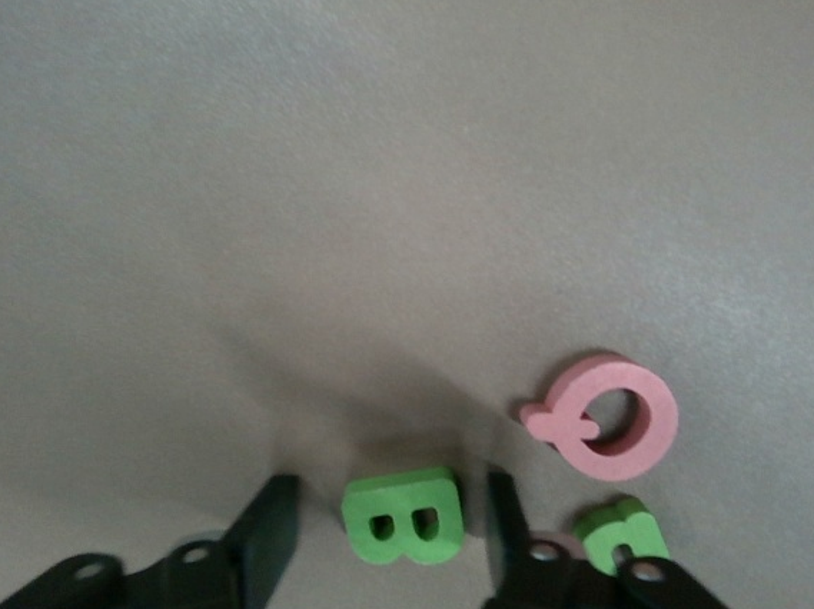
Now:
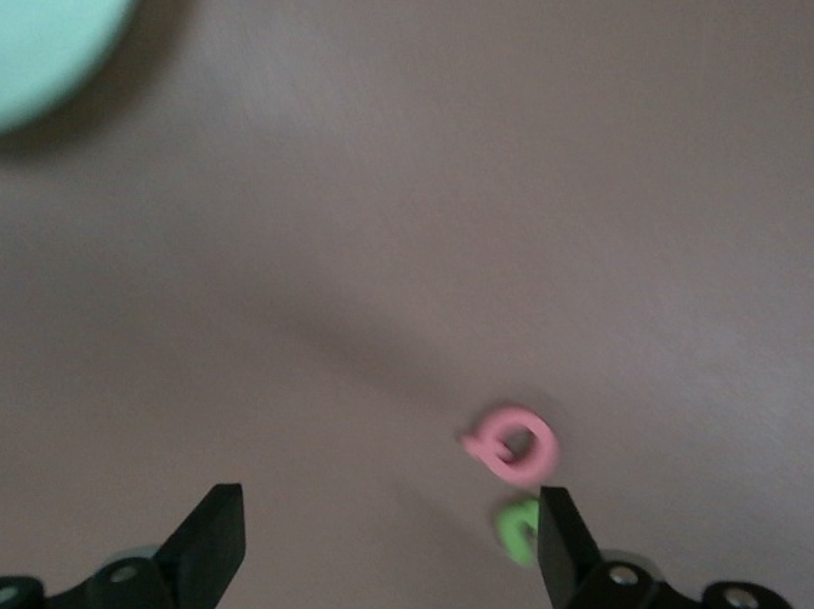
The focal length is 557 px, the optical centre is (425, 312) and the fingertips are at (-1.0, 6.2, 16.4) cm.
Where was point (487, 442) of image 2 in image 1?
[563, 415]
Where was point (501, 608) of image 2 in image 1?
out of view
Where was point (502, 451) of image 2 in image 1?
[589, 428]
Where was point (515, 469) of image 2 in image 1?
[609, 457]
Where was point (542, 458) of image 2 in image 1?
[653, 438]
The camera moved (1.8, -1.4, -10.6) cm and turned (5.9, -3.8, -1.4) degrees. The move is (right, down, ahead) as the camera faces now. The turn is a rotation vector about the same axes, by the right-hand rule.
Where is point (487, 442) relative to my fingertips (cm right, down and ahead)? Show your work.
In image 1: (563, 415)
Lens distortion: small
With the camera's turn undone = (563, 415) rotated by (-5.9, 3.8, 1.4) degrees = (604, 482)
Shift in x = 604 - 487 = 117 px
Pixels from centre = 604 - 425 = 179 px
Depth = (focal length * move right - pixels from centre * move ahead) / shift = (557 * 1.8 - 179 * (-10.6)) / 117 = (1002.6 - (-1897.4)) / 117 = 2900 / 117 = 24.8 cm
Right of the camera = (x - centre x) * depth / focal length = (487 - 425) * 24.8 / 557 = 2.8 cm
Down from the camera = (y - centre y) * depth / focal length = (442 - 312) * 24.8 / 557 = 5.8 cm
From the fingertips = (right, down, depth) - fingertips = (2.8, 5.8, 24.8) - (-1.0, 6.2, 16.4) = (3.8, -0.4, 8.4) cm
Between the fingers? no
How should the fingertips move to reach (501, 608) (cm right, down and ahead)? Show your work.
In image 1: out of view, so can't triangulate
Depth: about 25.6 cm
Right of the camera: about 3.5 cm
Down from the camera: about 13.8 cm
From the fingertips = (right, down, depth) - fingertips = (3.5, 13.8, 25.6) - (-1.0, 6.2, 16.4) = (4.5, 7.6, 9.2) cm
Between the fingers? no
